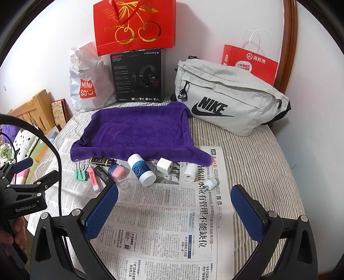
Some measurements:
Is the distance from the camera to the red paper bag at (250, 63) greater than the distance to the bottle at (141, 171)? yep
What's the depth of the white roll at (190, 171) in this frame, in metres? 0.30
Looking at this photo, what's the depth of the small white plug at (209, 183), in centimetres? 28
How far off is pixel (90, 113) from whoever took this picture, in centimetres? 50
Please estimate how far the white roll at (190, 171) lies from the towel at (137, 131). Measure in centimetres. 21
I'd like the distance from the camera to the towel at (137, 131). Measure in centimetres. 40
